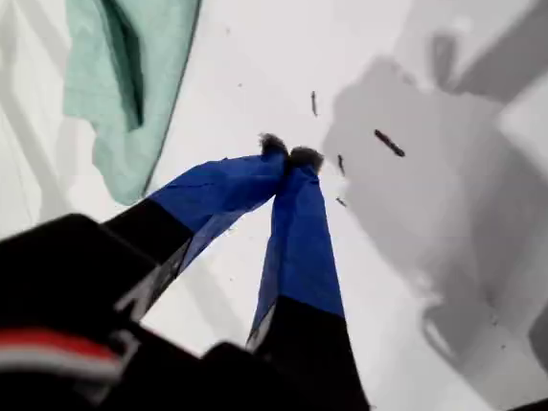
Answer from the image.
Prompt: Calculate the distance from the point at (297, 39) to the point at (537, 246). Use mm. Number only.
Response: 130

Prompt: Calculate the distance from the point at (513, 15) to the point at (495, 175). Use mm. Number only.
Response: 53

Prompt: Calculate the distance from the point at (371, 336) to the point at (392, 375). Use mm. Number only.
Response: 20

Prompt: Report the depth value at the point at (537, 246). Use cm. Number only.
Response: 16.4

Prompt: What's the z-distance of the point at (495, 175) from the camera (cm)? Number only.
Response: 16.7

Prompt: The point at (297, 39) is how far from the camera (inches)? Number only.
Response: 8.3

